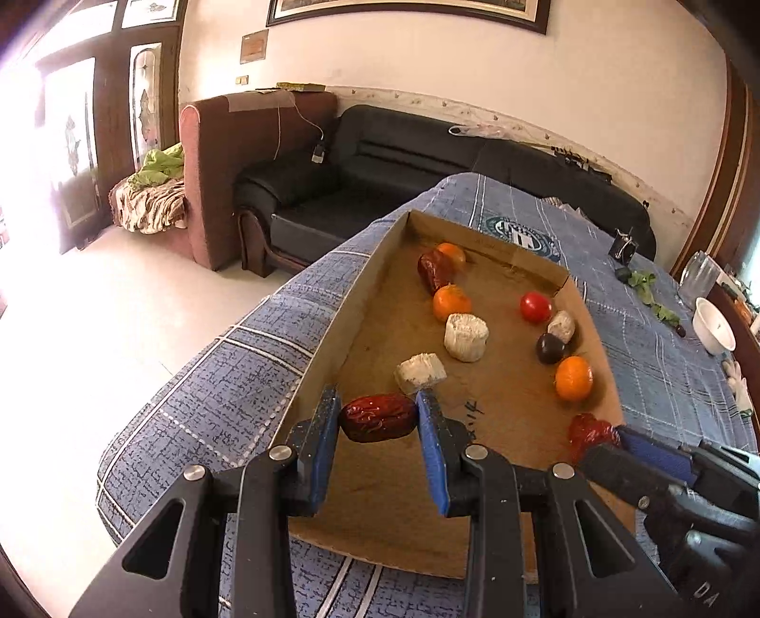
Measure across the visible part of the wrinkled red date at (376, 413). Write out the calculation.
True size ≈ 1.9 cm
Endpoints: (374, 394), (381, 441)
Size in pixels = √((381 - 374)² + (441 - 394)²) = 48 px
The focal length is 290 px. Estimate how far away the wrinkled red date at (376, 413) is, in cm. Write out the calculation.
Depth = focal length · true size / size in pixels = 290 · 1.9 / 48 = 11.5 cm
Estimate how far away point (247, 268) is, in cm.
146.3
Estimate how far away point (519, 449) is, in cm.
15.7
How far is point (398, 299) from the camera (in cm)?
24.1
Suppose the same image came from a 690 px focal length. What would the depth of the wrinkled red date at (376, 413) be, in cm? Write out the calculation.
Depth = focal length · true size / size in pixels = 690 · 1.9 / 48 = 27.3 cm
